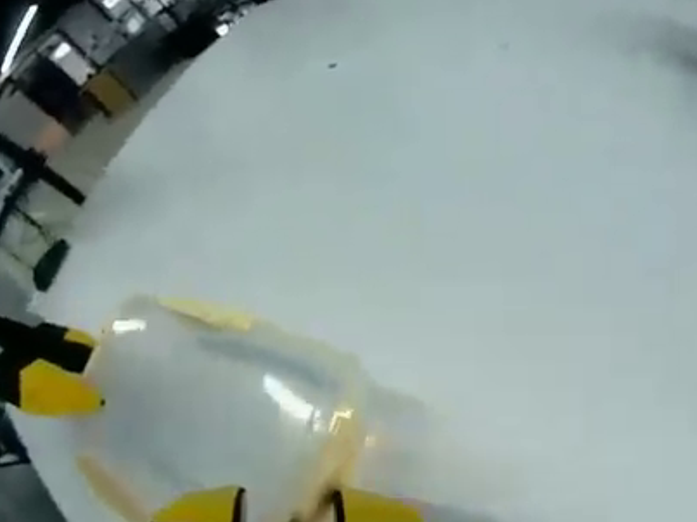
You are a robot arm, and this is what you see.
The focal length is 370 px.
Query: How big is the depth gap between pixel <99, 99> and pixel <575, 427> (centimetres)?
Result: roughly 358 cm
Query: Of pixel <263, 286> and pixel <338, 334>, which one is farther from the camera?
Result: pixel <263, 286>
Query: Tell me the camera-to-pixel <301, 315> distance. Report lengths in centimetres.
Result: roughly 24 cm
